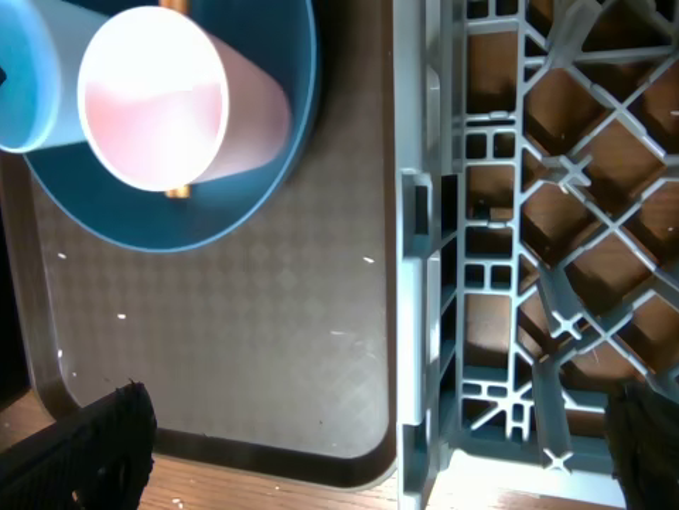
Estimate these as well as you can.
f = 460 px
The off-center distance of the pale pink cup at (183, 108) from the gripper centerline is 10 centimetres left.
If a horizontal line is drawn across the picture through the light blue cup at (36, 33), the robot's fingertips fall below it.
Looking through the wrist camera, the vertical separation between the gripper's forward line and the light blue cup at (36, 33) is 8 centimetres up.
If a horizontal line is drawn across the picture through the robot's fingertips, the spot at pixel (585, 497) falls below it.
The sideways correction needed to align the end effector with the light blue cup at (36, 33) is 15 centimetres left.
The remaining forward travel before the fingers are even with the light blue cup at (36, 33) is 15 centimetres.
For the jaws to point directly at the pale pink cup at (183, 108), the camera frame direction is up.
